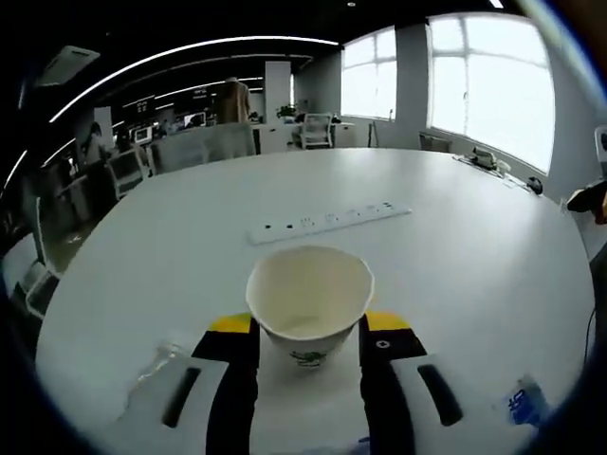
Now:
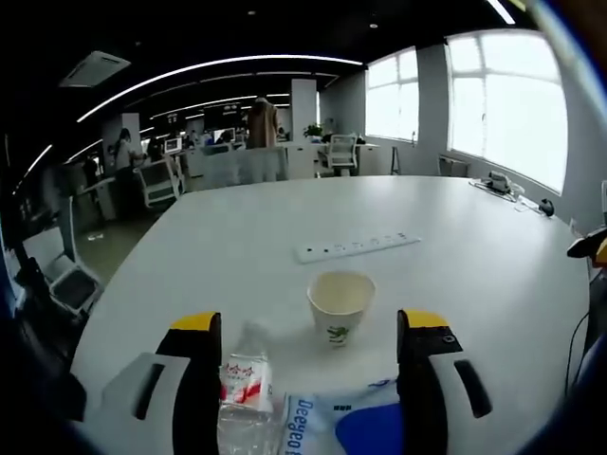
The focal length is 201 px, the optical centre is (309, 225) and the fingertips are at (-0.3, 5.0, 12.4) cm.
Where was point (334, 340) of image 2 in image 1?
[305, 365]
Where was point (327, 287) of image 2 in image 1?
[282, 271]
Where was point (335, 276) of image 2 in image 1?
[292, 254]
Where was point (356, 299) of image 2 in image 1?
[322, 288]
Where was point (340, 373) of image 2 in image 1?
[317, 411]
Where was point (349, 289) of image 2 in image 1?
[312, 272]
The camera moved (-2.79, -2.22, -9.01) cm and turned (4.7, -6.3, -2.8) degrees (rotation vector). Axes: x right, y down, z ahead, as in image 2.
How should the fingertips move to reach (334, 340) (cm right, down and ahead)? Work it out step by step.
Same point in image 1: (305, 365)
Lens distortion: large, but it has little effect on this depth
Corrected for the turn = (305, 365) rotated by (-4.7, 6.3, 2.8) degrees = (320, 392)
Parallax in y = 392 - 340 = 52 px
Pixels from centre = 392 - 225 = 167 px
Depth = (focal length * move down - pixels from centre * move ahead) / parallax = (201 * (-2.22) - 167 * (-9.01)) / 52 = (-446.22 - (-1504.67)) / 52 = 1058.45 / 52 = 20.4 cm
Right of the camera: about 2.8 cm
Down from the camera: about 13.3 cm
From the fingertips = (right, down, depth) - fingertips = (2.8, 13.3, 20.4) - (-0.3, 5.0, 12.4) = (3.1, 8.3, 8.0) cm
Is that point where the fingertips would close? no
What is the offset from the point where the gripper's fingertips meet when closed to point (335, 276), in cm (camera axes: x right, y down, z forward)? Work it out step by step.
Same point in image 1: (292, 254)
Lens distortion: small
Corrected for the turn = (292, 254) rotated by (-4.7, 6.3, 2.8) degrees = (312, 271)
Parallax in x = 312 - 335 = -23 px
Pixels from centre = 312 - 309 = 3 px
Depth = (focal length * move right - pixels from centre * move ahead) / parallax = (201 * (-2.79) - 3 * (-9.01)) / (-23) = (-560.79 - (-27.03)) / (-23) = -533.76 / (-23) = 23.2 cm
Right of the camera = (x - centre x) * depth / focal length = (335 - 309) * 23.2 / 201 = 3.0 cm
Down from the camera = (y - centre y) * depth / focal length = (276 - 225) * 23.2 / 201 = 5.9 cm
From the fingertips = (right, down, depth) - fingertips = (3.0, 5.9, 23.2) - (-0.3, 5.0, 12.4) = (3.3, 0.9, 10.8) cm
Is that point where the fingertips would close? no
